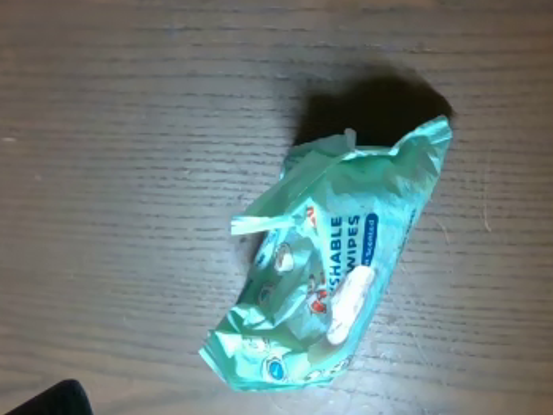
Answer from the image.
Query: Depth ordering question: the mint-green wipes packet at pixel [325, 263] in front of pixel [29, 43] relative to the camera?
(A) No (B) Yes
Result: B
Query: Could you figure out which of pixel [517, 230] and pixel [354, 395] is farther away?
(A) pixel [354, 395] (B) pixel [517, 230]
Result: A
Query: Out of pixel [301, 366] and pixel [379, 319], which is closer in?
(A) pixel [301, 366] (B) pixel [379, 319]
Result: A
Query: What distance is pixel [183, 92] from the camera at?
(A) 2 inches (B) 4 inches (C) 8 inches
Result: C
